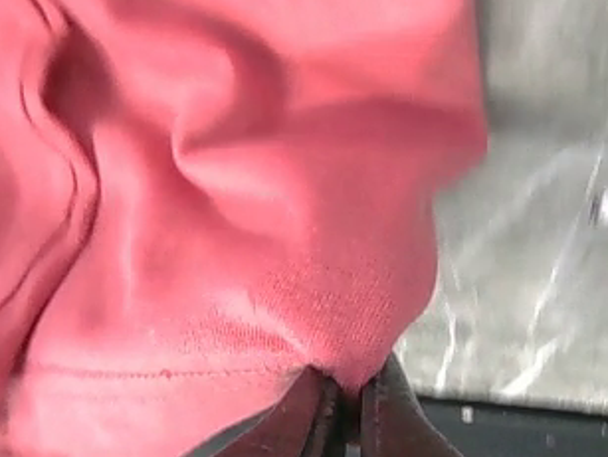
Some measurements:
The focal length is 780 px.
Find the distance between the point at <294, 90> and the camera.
It's 183 millimetres away.
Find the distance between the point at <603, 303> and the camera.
It's 198 millimetres away.
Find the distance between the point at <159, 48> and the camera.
It's 190 millimetres away.
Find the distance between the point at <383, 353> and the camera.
It's 134 millimetres away.
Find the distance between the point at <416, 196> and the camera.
It's 161 millimetres away.
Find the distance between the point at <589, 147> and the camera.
It's 175 millimetres away.
